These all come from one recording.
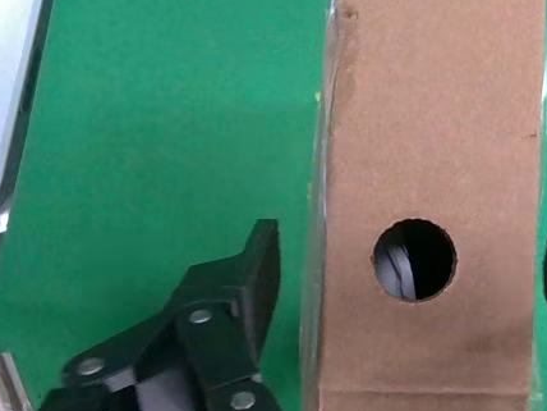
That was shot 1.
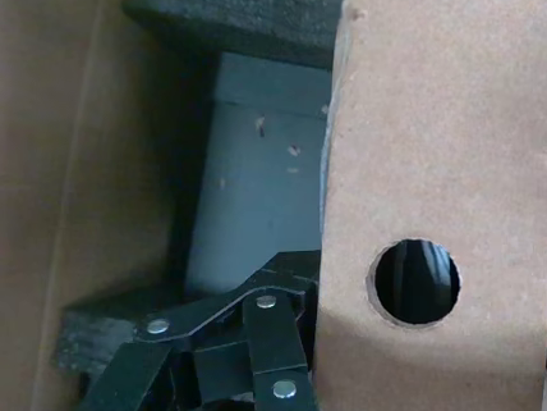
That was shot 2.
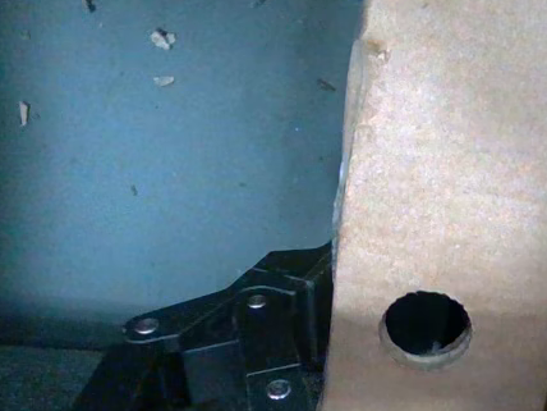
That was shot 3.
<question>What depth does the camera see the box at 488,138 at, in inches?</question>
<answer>Around 4 inches</answer>
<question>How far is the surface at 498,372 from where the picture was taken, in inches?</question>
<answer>Around 5 inches</answer>
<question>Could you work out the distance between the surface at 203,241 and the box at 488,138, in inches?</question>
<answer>Around 8 inches</answer>
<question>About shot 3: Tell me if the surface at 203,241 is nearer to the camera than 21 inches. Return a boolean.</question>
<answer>True</answer>
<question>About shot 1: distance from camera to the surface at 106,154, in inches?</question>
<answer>Around 19 inches</answer>
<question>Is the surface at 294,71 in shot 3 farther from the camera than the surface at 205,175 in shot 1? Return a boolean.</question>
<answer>False</answer>
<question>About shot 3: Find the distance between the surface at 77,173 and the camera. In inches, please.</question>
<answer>Around 12 inches</answer>
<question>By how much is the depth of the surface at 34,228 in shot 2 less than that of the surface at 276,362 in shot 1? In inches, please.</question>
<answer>3 inches</answer>
